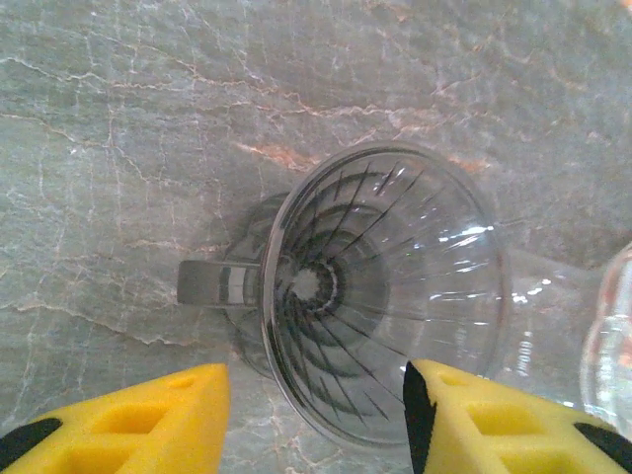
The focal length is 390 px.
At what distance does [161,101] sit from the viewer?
0.591 ft

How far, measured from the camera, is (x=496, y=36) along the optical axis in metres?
0.288

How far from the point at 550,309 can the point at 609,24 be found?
0.279m

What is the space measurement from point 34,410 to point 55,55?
5.72 inches

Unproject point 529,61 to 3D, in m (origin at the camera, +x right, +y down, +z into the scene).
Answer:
(0.173, -0.139, 0.304)

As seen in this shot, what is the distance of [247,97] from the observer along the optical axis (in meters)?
0.199

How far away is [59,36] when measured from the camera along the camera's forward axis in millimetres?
164

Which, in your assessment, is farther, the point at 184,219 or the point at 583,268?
the point at 583,268

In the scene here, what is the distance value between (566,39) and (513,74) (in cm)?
8.4

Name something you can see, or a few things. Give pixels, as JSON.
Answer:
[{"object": "empty smoky glass dripper", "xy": [385, 296]}]

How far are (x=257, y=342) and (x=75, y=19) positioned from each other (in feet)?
0.548

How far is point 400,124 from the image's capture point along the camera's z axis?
0.242 metres

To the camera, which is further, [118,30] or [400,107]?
[400,107]

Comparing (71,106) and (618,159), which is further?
(618,159)

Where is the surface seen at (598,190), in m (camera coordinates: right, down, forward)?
(0.250, -0.042, 0.334)

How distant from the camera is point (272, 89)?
20.5cm

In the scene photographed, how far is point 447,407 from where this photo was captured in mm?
68

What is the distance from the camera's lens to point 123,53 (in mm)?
174
